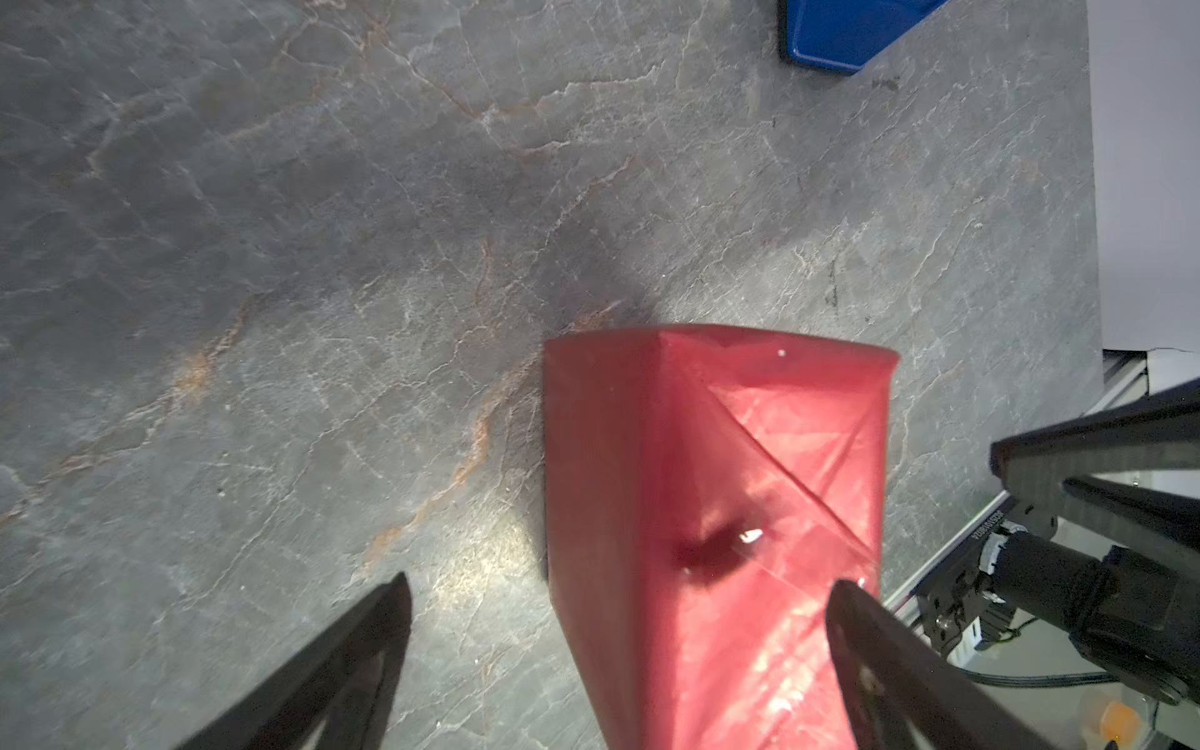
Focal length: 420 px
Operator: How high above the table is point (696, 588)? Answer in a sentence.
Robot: It's 130 mm up.
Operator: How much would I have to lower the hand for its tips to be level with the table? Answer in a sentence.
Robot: The tips are 134 mm up.
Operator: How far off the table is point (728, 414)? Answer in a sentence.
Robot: It's 132 mm up.
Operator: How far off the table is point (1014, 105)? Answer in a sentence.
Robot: It's 0 mm up.
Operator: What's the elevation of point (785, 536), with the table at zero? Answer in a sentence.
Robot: It's 134 mm up.
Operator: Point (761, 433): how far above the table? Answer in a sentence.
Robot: It's 133 mm up.
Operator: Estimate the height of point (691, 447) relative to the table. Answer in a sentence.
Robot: Its height is 130 mm.
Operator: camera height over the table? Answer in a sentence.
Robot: The camera is at 215 mm.
